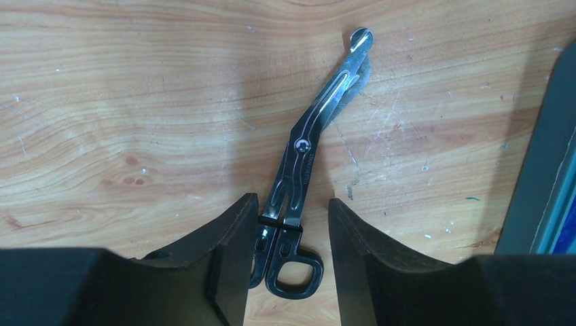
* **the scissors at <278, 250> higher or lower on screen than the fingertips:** Lower.
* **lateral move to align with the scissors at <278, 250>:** Left by 0.7 centimetres.
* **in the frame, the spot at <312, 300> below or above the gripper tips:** Below.
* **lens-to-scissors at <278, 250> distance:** 15.7 centimetres.
